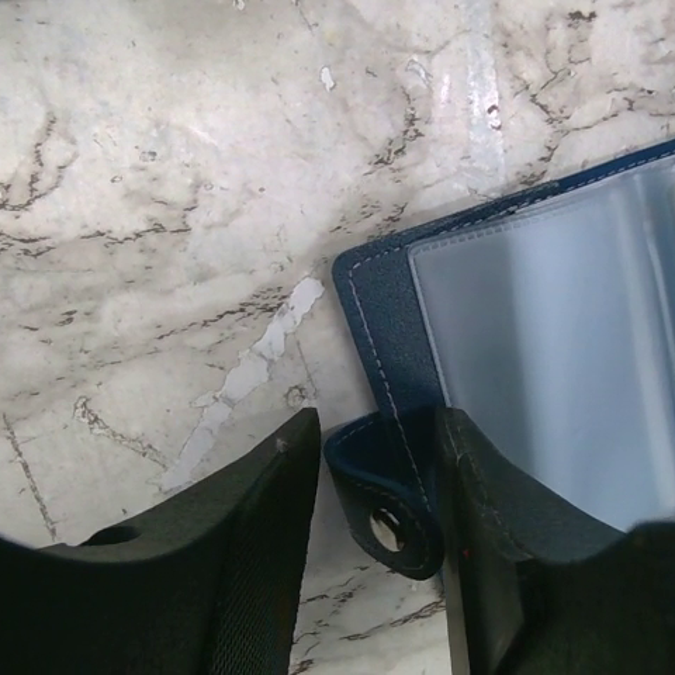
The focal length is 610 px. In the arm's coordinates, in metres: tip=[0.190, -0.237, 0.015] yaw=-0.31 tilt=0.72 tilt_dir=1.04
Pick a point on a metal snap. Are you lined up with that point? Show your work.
Metal snap: pixel (387, 530)
Where the gripper would land if it went straight down: (375, 418)
Gap right in the picture ≈ 0.001 m
Gap up in the picture ≈ -0.022 m
Picture right, in the arm's axes = (cos(yaw), sin(yaw)) = (cos(-0.31), sin(-0.31)) = (0.952, -0.305)
Picture up, in the arm's axes = (-sin(yaw), cos(yaw)) = (0.305, 0.952)
Move = gap right × picture right + gap up × picture up = 0.001 × (0.952, -0.305) + (-0.022) × (0.305, 0.952) = (-0.006, -0.021) m
Target = tip + move = (0.190, -0.237) + (-0.006, -0.021) = (0.184, -0.258) m
Distance to move = √((-0.006)² + (-0.021)²) = 0.022 m
Lined up (within 0.02 m)? 0.022 ≥ 0.02, so no
